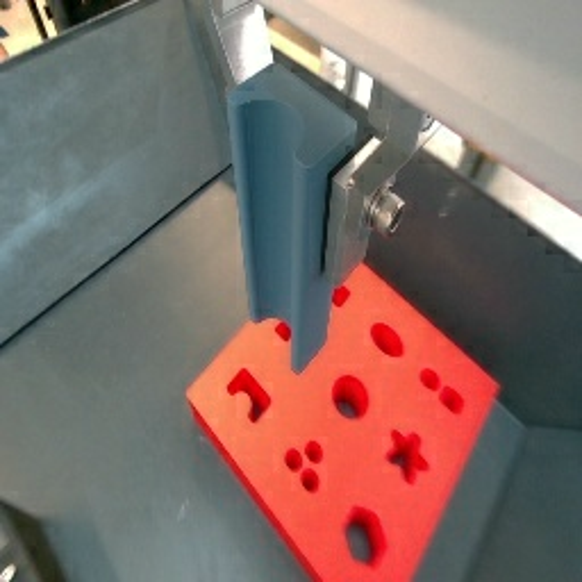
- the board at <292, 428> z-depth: 0.341 metres
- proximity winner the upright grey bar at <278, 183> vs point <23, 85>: the upright grey bar at <278, 183>
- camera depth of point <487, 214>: 0.351 metres
